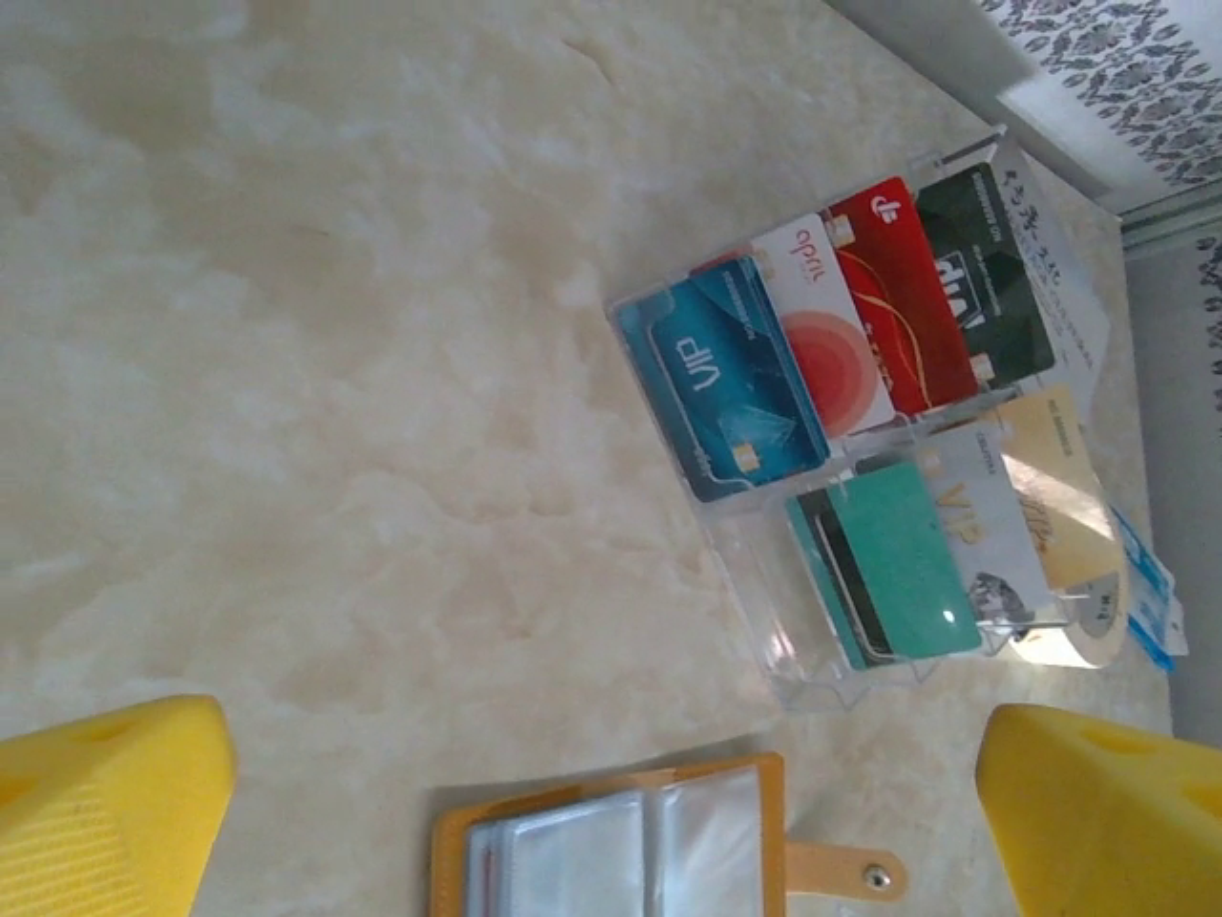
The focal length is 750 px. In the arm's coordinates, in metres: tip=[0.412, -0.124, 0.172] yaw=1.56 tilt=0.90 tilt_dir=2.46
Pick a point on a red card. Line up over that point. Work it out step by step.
Red card: pixel (884, 253)
Spot straight below the gripper: (266, 669)
Error right in the picture ≈ 0.183 m
Error up in the picture ≈ 0.153 m
Picture right, in the arm's axes = (cos(yaw), sin(yaw)) = (cos(1.56), sin(1.56)) = (0.011, 1.000)
Picture up, in the arm's axes = (-sin(yaw), cos(yaw)) = (-1.000, 0.011)
Move = error right · picture right + error up · picture up = 0.183 · (0.011, 1.000) + 0.153 · (-1.000, 0.011) = (-0.151, 0.185) m
Target = tip + move = (0.412, -0.124) + (-0.151, 0.185) = (0.261, 0.061) m
Distance to move = √((-0.151)² + 0.185²) = 0.239 m
Lined up to begin with (within 0.02 m)? 0.239 ≥ 0.02, so no
